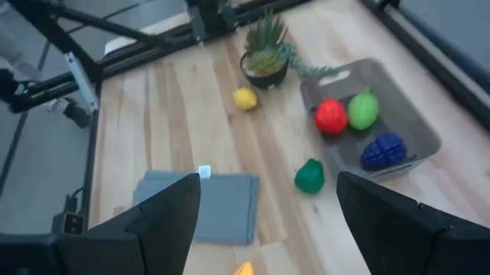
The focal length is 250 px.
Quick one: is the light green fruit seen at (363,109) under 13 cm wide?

Yes.

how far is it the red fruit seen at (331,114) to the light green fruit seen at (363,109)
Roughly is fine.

5 cm.

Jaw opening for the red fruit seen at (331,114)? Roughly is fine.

5 cm.

